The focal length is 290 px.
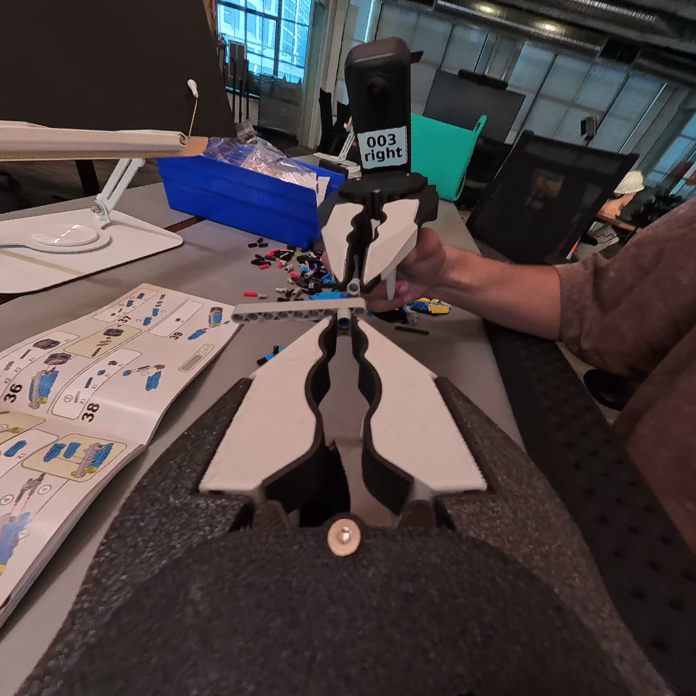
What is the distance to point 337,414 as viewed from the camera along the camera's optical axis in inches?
10.14

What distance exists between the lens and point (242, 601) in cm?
4.4

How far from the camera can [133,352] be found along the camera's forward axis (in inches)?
9.73

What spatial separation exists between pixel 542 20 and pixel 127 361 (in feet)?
23.021

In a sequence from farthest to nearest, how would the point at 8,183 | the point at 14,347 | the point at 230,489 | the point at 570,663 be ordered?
the point at 8,183, the point at 14,347, the point at 230,489, the point at 570,663

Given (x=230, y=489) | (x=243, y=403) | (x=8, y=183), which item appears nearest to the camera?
(x=230, y=489)

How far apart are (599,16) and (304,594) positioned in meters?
6.536

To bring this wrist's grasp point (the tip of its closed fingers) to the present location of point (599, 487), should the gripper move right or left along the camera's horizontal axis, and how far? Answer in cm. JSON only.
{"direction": "right", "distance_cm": 20.1}

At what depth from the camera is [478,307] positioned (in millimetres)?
384

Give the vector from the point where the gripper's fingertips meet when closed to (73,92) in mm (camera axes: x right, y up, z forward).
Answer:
(-246, 214, 109)

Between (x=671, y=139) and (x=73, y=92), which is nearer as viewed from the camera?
(x=73, y=92)

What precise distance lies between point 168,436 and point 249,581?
200 millimetres

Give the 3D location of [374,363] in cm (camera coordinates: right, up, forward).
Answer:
(0.9, -0.5, 10.2)

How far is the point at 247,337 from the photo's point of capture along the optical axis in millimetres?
309

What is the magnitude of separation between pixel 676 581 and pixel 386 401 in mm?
262

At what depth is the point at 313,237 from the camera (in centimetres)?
50.4

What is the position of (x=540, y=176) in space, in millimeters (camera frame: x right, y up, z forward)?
(799, 712, 1214)

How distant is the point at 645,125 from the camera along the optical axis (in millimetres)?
4879

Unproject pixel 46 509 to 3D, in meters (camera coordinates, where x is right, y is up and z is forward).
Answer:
(-0.153, -0.082, 0.149)

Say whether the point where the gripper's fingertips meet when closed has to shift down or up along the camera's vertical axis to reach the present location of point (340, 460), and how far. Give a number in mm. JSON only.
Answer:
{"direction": "down", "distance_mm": 100}

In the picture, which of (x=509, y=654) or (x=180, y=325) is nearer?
(x=509, y=654)

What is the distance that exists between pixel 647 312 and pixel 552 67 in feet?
23.810

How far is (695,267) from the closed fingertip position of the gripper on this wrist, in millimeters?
358

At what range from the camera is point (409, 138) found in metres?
0.236

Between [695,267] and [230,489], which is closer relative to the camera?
[230,489]

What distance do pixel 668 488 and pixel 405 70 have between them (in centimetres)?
40.9

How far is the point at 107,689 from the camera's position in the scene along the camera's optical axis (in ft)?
0.121
